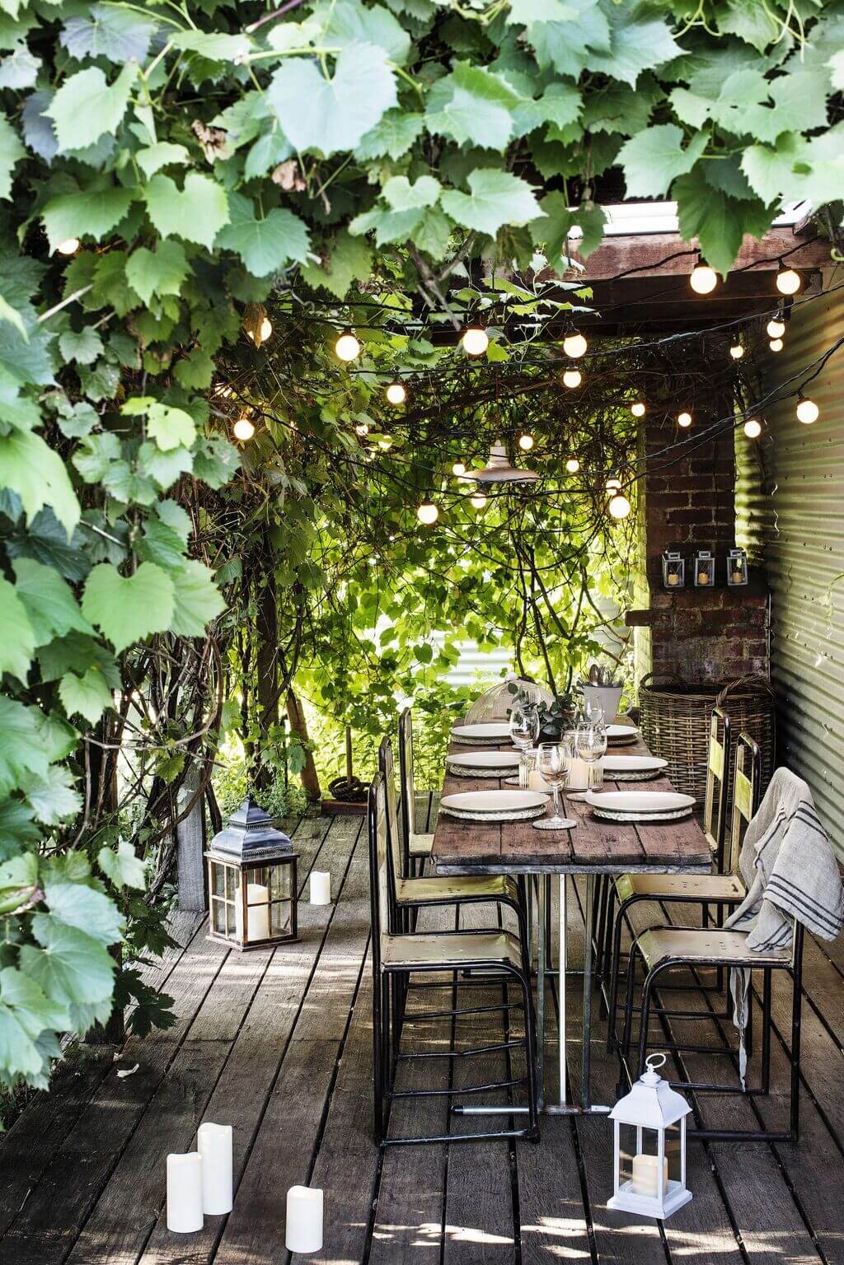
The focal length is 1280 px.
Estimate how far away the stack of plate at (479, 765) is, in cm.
439.5
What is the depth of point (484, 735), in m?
4.949
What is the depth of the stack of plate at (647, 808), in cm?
365.2
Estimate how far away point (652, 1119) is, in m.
2.941
